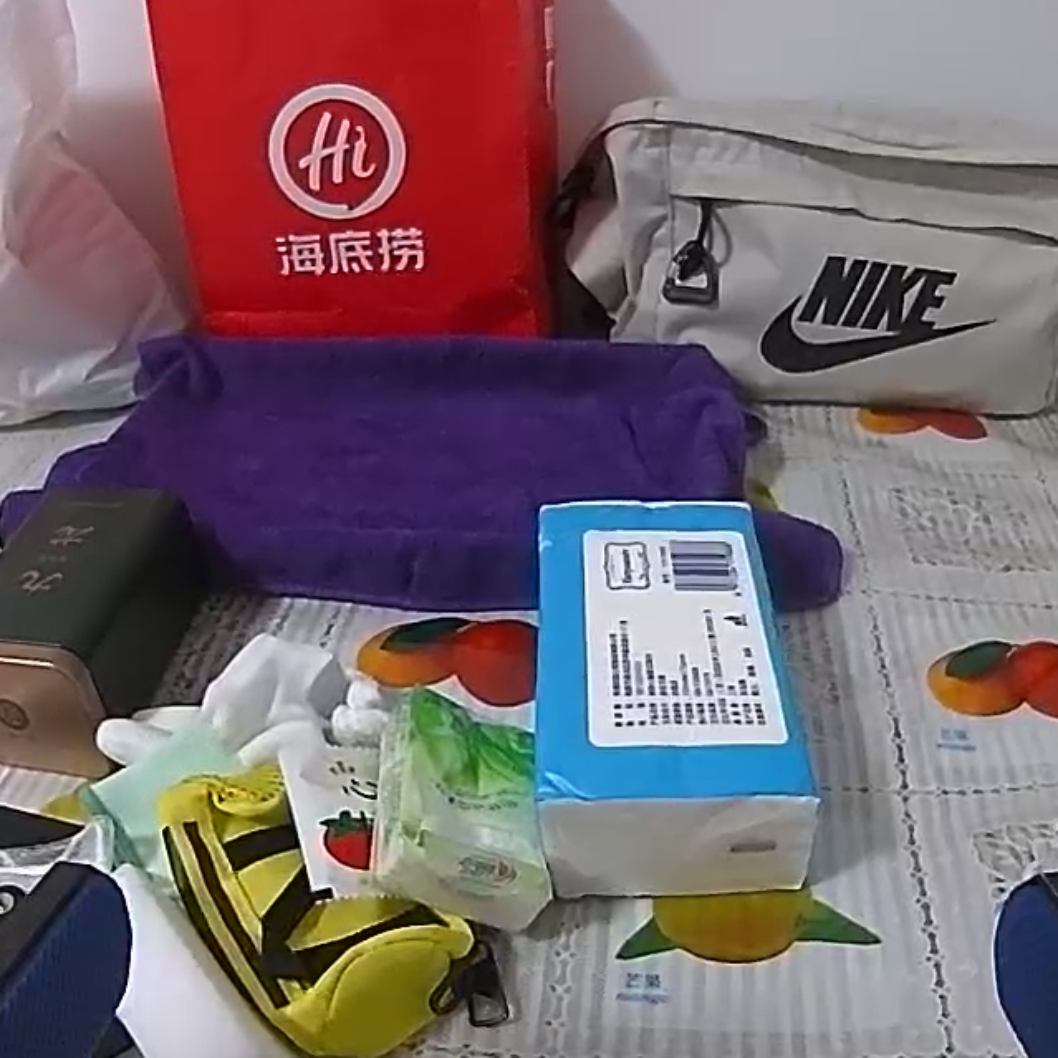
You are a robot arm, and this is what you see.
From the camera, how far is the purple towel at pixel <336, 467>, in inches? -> 21.8 inches
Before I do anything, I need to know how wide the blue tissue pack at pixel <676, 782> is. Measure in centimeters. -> 8.5 centimeters
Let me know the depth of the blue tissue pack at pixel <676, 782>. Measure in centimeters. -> 30.6 centimeters
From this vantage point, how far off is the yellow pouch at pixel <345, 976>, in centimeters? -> 27.0 centimeters
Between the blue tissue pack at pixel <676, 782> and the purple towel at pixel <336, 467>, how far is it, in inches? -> 12.6 inches
